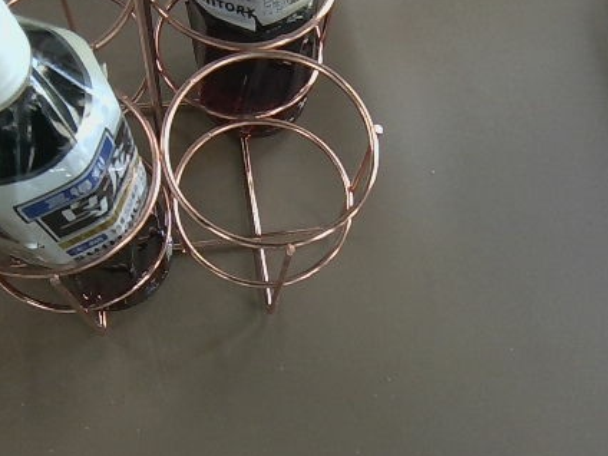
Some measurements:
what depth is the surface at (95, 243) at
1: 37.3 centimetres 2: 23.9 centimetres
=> 2: 23.9 centimetres
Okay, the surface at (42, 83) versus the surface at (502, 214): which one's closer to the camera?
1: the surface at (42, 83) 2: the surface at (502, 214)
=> 1: the surface at (42, 83)
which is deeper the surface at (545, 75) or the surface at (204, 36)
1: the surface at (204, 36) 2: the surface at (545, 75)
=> 2: the surface at (545, 75)
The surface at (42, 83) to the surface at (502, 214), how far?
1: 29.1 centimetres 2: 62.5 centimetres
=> 1: 29.1 centimetres
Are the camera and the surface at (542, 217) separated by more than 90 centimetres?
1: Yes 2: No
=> 2: No
